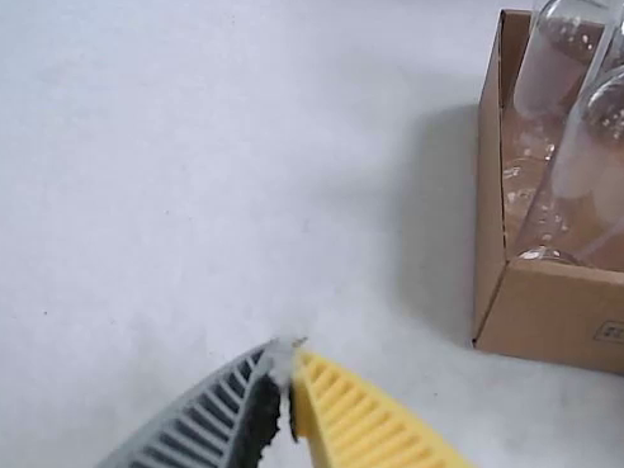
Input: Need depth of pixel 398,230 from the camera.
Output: Around 30.1 centimetres.
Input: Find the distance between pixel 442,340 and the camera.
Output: 26.2 centimetres from the camera.
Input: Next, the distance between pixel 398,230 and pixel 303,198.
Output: That's roughly 5.5 centimetres.
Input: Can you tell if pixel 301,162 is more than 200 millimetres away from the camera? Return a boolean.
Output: True
